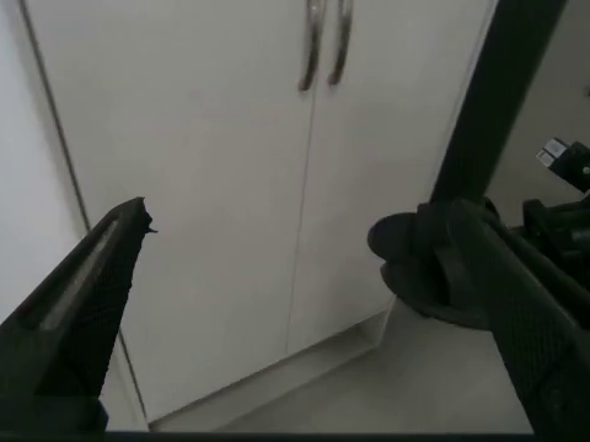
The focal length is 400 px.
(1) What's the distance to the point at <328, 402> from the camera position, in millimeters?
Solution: 860 mm.
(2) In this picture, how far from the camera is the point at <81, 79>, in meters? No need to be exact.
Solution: 0.32 m.
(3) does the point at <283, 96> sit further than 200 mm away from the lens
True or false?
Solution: True.
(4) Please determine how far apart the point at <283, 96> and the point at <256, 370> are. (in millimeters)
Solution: 501 mm.
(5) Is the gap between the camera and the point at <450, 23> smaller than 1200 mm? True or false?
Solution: True.
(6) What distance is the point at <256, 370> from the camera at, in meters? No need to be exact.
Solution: 0.73 m.
